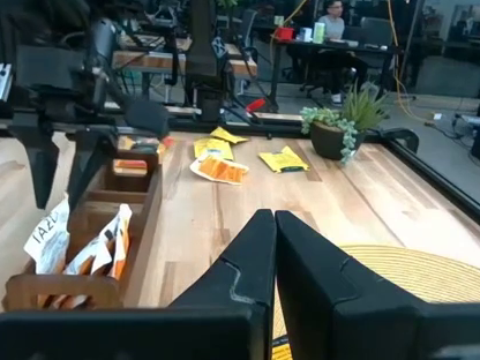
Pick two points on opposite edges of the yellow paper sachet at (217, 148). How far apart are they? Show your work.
Real span ≈ 6.7 cm
Edge pixels: (193, 147), (231, 150)
Apparent span = √((231 − 193)² + (150 − 147)²) = 38 px
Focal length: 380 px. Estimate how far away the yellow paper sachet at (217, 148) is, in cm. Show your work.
Distance = focal length × real span / apparent span = 380 × 6.7 / 38 = 67.0 cm
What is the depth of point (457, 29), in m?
4.320
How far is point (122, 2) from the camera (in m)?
0.386
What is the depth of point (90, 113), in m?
0.350
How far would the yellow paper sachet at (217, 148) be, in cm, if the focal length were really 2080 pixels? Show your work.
Distance = focal length × real span / apparent span = 2080 × 6.7 / 38 = 366.7 cm
